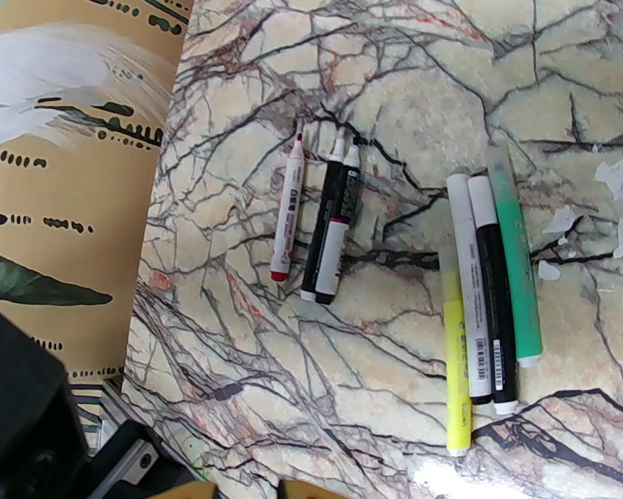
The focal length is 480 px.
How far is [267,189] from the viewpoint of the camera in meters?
0.451

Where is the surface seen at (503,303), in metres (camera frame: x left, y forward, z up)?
(-0.113, 0.257, -0.032)

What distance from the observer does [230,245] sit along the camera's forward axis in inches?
19.01

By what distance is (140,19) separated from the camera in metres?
0.669

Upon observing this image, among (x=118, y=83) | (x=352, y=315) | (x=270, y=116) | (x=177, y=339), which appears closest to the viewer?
(x=352, y=315)

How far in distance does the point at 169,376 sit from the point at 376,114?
385 mm

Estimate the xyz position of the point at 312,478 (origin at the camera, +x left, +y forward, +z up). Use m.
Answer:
(-0.005, 0.356, -0.188)

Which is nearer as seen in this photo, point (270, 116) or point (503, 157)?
point (503, 157)

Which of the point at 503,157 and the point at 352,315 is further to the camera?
the point at 352,315

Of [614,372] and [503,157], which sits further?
[503,157]

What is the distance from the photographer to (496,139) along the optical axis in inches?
11.22

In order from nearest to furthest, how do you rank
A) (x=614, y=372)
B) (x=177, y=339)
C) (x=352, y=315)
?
(x=614, y=372) → (x=352, y=315) → (x=177, y=339)

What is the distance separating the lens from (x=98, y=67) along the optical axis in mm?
635

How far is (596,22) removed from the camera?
0.229m

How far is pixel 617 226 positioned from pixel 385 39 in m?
0.241

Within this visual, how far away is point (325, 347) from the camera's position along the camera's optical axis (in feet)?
1.215

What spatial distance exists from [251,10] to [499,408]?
0.503 metres

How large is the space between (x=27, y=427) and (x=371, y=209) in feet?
1.018

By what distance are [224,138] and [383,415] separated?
34.8 centimetres

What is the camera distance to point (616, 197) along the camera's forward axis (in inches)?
8.75

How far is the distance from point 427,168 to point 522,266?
0.105 meters

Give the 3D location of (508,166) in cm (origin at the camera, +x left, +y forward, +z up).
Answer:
(-12.3, 27.1, 5.0)

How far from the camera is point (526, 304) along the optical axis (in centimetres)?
24.8
